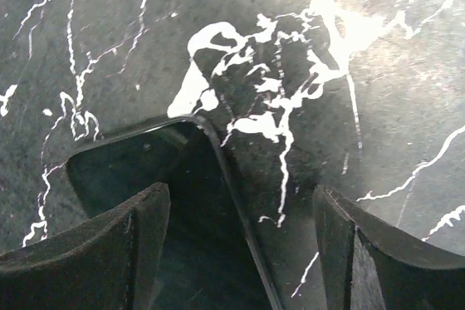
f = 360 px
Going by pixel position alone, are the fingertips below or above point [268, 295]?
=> above
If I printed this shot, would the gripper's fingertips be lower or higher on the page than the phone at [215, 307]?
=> higher
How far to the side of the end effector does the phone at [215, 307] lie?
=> 1.4 centimetres left
